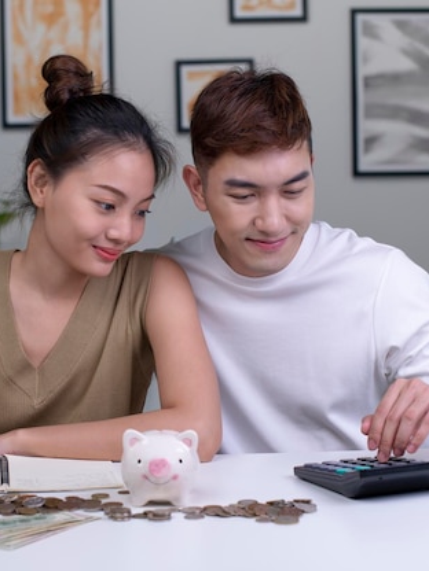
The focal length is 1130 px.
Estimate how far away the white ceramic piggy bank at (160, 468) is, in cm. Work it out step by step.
Edge pixels: (120, 465), (199, 465)
True span ≈ 9.1 cm
Span in the image = 199 - 120 = 79 px
Depth = focal length * true span / span in the image = 1130 * 9.1 / 79 = 130.2 cm
